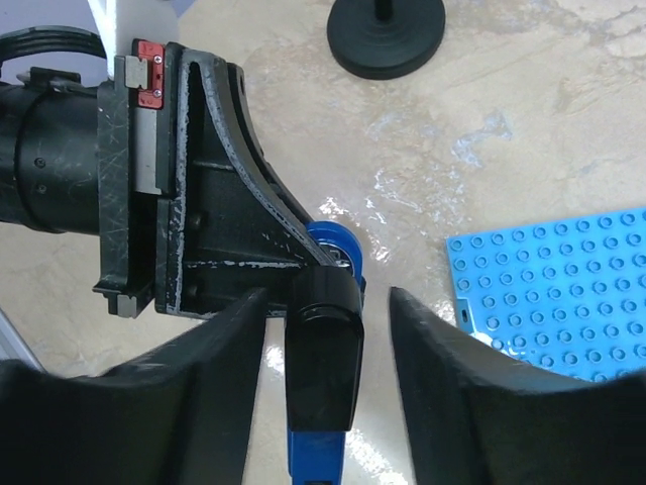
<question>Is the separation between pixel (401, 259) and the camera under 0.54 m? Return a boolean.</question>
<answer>true</answer>
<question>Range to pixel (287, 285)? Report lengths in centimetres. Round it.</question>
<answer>roughly 17 cm</answer>
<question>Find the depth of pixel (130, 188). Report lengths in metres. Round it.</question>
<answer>roughly 0.14 m</answer>
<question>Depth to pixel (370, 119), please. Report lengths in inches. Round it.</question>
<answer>roughly 15 in</answer>
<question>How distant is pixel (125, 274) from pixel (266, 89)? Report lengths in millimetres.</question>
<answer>roughly 311 mm</answer>
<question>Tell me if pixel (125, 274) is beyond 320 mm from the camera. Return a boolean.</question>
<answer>false</answer>
